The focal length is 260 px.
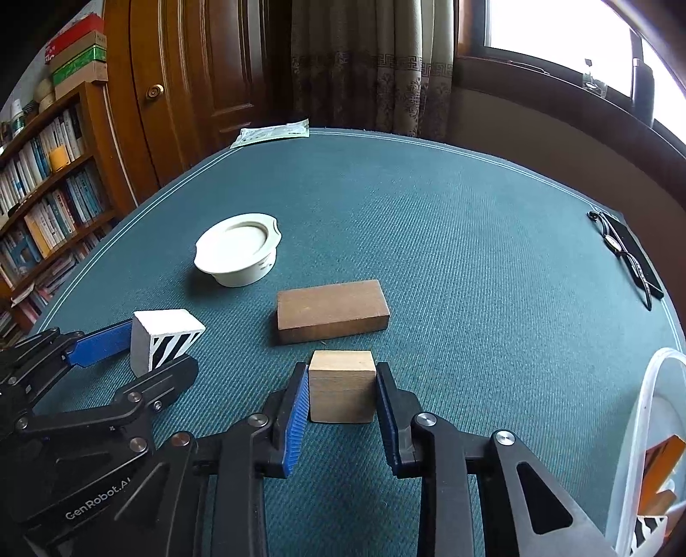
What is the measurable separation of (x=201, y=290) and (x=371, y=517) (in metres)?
0.174

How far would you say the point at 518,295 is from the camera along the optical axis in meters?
0.161

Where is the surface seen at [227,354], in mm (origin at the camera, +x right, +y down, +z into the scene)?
(-66, 30, 137)

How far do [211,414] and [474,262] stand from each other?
0.656ft

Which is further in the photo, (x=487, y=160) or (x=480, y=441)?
(x=487, y=160)

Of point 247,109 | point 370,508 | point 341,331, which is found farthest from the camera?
point 247,109

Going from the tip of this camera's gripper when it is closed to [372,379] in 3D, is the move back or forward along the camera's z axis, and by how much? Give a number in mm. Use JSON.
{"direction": "back", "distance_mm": 20}

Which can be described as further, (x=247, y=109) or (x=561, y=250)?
(x=247, y=109)

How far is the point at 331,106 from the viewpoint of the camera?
746 millimetres

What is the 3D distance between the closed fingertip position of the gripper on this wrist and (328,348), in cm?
1.9

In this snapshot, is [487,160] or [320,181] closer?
[320,181]

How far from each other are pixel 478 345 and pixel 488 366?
1.4 cm

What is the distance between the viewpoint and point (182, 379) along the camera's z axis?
114mm

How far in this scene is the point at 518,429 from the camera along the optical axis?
0.103m

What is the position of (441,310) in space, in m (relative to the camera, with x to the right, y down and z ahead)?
(0.059, 0.005, 0.154)

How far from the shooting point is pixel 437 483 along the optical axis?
50 mm

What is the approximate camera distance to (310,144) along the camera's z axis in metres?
0.361

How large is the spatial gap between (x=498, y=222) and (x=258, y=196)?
0.246 metres

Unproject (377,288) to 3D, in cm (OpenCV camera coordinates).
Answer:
(1.8, -0.8, 14.8)

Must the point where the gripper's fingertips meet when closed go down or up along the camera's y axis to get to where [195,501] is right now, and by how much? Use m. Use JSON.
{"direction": "down", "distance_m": 0.018}

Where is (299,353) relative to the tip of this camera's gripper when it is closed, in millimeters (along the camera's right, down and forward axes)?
(-25, -9, 9)

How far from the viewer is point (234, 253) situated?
0.538ft

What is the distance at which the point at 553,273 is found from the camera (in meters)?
0.175

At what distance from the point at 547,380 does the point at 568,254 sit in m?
0.159

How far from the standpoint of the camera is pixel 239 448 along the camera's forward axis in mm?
62

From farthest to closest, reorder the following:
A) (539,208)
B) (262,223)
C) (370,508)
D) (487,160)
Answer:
1. (487,160)
2. (539,208)
3. (262,223)
4. (370,508)

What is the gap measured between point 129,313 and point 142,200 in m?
1.032
